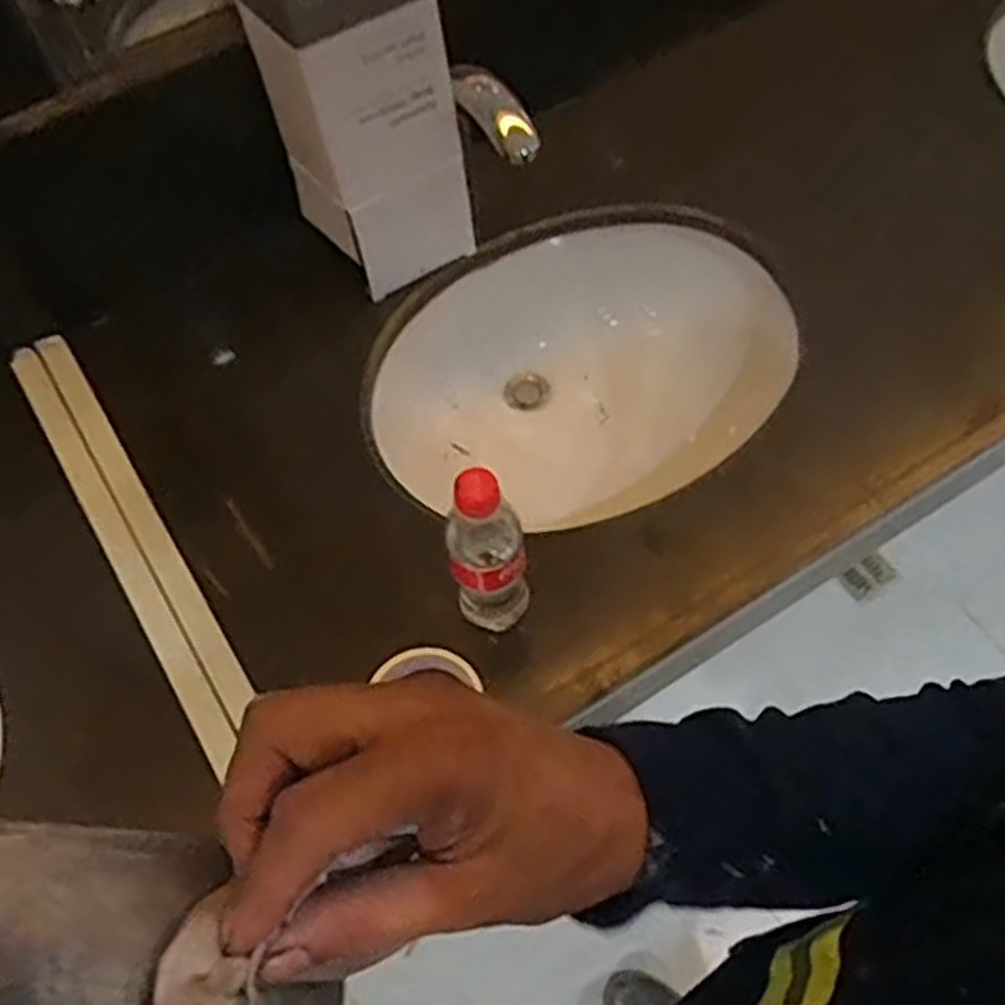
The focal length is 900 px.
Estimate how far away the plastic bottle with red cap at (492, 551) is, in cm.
65.7
